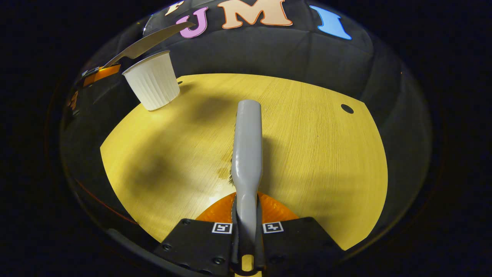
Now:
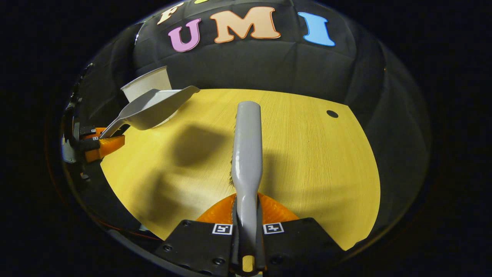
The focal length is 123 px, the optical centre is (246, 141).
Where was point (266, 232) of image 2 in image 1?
on the gripper
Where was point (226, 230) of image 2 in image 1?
on the gripper
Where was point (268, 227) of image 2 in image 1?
on the gripper
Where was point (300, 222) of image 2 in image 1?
on the gripper
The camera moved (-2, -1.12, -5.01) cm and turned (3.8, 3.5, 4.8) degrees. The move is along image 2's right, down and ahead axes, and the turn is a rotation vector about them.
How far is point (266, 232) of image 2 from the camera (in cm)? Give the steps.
Same point in image 1: it moves with the camera, so can't triangulate
Estimated depth ≈ 5.7 cm
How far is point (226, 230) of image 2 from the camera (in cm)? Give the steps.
Same point in image 1: it moves with the camera, so can't triangulate
Estimated depth ≈ 6.0 cm
